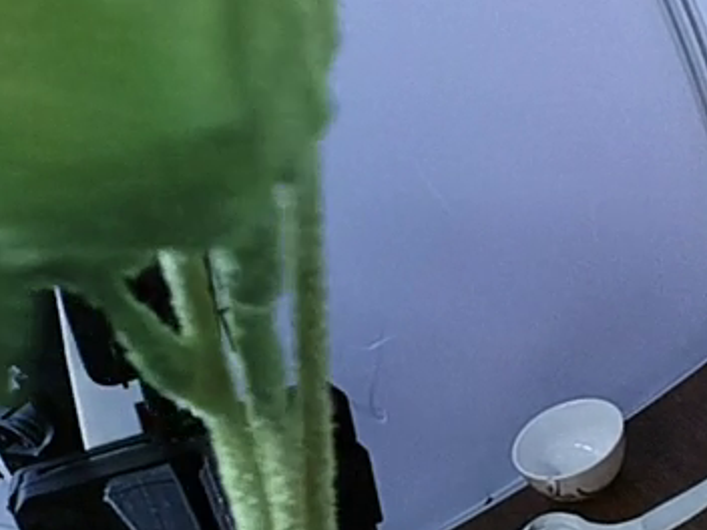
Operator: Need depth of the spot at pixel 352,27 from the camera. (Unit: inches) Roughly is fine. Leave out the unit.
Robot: 25
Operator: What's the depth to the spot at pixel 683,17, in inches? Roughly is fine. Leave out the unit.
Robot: 27
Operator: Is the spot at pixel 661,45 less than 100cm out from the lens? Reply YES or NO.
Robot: YES
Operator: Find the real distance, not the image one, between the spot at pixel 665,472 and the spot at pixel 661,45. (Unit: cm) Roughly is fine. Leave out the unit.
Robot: 47
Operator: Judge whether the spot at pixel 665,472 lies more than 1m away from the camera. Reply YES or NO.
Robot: NO
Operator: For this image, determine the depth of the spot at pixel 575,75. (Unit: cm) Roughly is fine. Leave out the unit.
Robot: 69
